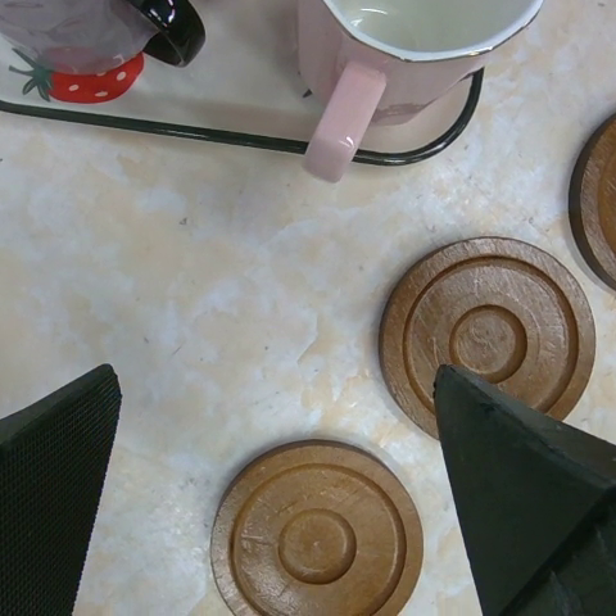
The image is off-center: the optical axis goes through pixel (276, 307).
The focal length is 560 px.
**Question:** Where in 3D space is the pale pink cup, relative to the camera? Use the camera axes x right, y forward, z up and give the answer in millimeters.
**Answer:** 34, 167, 78

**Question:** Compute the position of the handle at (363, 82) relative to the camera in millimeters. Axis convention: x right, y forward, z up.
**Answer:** 28, 179, 73

